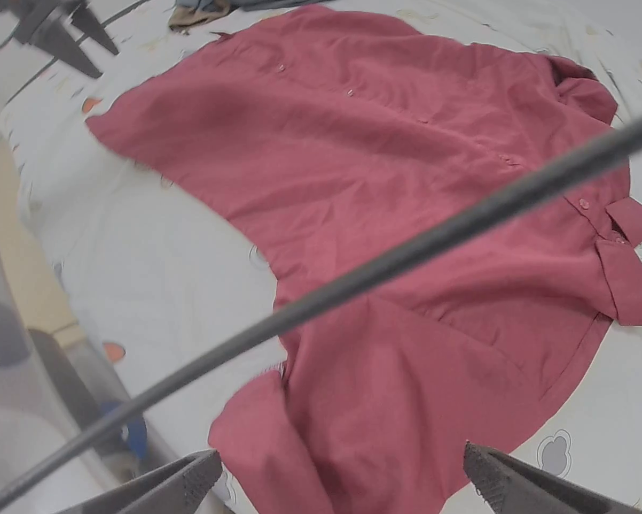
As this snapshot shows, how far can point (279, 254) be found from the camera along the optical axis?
204 mm

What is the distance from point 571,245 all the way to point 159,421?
0.373 meters

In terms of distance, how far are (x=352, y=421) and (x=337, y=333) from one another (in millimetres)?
54

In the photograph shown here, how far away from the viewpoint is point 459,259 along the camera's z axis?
19.0 centimetres

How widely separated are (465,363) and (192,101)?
38.3 centimetres

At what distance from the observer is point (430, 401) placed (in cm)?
14.8

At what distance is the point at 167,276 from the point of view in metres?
0.219

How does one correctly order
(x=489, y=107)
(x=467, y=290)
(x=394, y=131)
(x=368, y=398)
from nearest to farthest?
(x=368, y=398) → (x=467, y=290) → (x=394, y=131) → (x=489, y=107)

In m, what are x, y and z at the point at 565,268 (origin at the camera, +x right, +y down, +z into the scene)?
(0.198, 0.000, 0.179)

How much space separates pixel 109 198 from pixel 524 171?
1.359ft

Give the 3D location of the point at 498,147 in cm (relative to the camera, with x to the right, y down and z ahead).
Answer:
(18.3, -12.3, 25.9)

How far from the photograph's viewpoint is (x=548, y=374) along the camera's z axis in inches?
6.01

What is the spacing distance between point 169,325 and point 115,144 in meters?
0.255

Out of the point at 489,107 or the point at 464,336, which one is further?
the point at 489,107

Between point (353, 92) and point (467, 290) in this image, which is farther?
point (353, 92)

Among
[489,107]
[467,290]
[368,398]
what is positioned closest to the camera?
[368,398]

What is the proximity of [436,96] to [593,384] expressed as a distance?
344 millimetres

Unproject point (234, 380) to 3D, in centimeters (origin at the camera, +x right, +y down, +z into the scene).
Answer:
(-6.2, 8.3, 17.7)

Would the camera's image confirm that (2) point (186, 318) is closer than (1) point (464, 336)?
No

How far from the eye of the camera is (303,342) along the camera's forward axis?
157 mm

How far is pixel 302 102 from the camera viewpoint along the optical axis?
0.885 feet

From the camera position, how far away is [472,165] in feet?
0.736

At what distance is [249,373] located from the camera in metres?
0.178
